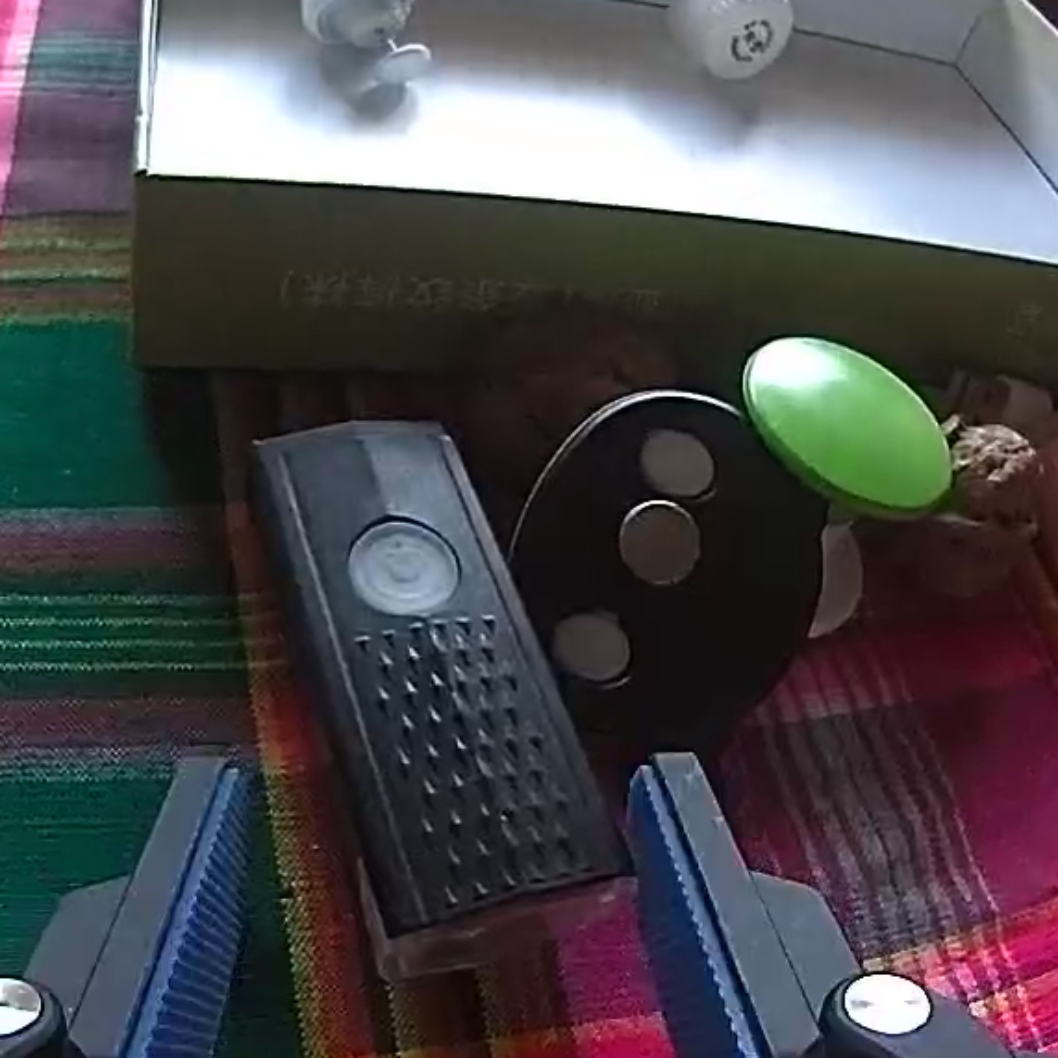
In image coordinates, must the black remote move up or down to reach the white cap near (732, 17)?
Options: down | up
up
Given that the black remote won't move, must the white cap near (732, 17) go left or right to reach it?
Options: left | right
left
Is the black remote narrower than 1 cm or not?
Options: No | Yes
No
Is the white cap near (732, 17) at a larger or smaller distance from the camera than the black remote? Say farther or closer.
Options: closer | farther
farther
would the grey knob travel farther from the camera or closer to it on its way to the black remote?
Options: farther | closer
closer
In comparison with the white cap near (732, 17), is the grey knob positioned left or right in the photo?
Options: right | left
left
